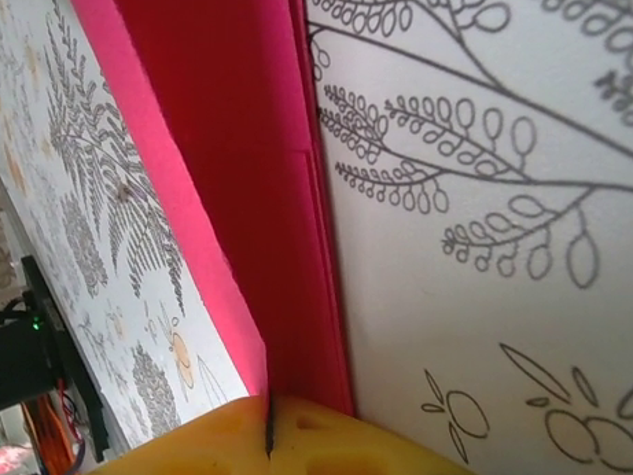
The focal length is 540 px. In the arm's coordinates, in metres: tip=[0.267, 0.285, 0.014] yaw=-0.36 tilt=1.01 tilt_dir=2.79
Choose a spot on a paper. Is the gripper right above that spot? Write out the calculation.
Paper: at (205, 95)
Going straight down, the gripper lands at: (305, 404)
Offset right in the picture ≈ -0.010 m
Offset up in the picture ≈ 0.055 m
Picture right, in the arm's axes = (cos(yaw), sin(yaw)) = (cos(-0.36), sin(-0.36)) = (0.936, -0.352)
Picture up, in the arm's axes = (-sin(yaw), cos(yaw)) = (0.352, 0.936)
Move = offset right · picture right + offset up · picture up = -0.010 · (0.936, -0.352) + 0.055 · (0.352, 0.936) = (0.010, 0.055) m
New position = tip + move = (0.267, 0.285) + (0.010, 0.055) = (0.277, 0.340) m
Length of the move = √(0.010² + 0.055²) = 0.056 m
Lined up (within 0.02 m)? 0.056 ≥ 0.02, so no
